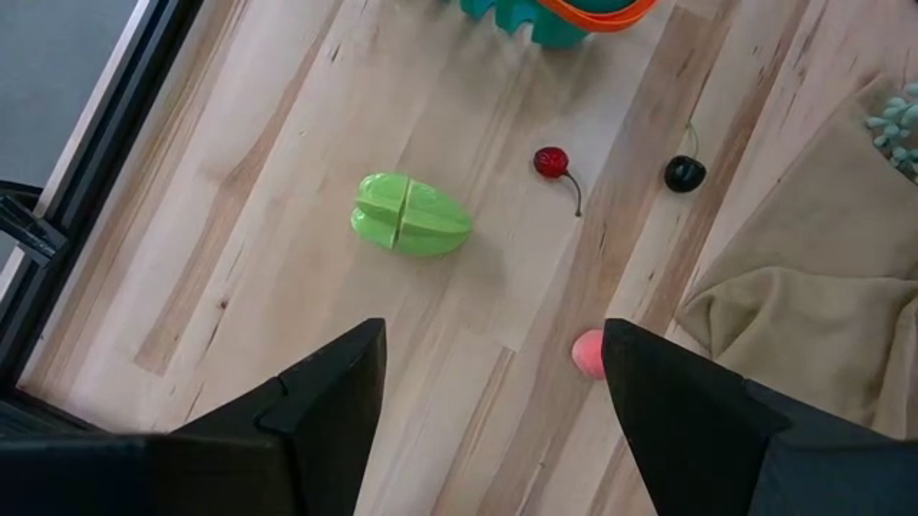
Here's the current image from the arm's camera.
Quick one: tapping the red cherry at (550, 159) to move it farther from the light green ridged fruit at (409, 220). left or right side, as seen in the image?
Answer: left
From the camera's view, is it untrue that the dark ball at (683, 177) is not to the left of the light green ridged fruit at (409, 220)?
Answer: no
To centre the tan linen cloth at (798, 310) by extending the frame, which side should I extend, right or left?
Answer: right
